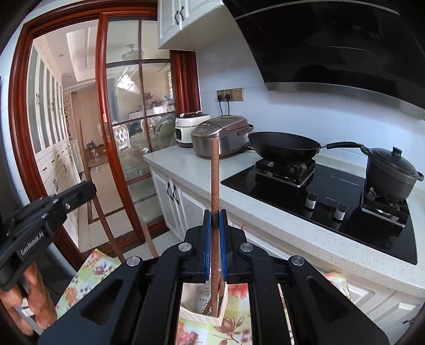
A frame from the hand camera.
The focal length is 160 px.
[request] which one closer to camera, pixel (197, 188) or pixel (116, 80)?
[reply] pixel (197, 188)
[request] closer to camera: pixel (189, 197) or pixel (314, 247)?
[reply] pixel (314, 247)
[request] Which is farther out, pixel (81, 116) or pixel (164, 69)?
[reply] pixel (81, 116)
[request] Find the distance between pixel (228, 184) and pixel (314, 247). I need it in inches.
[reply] 15.4
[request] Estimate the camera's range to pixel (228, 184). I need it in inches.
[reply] 24.6
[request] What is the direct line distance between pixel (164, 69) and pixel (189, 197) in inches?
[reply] 44.7
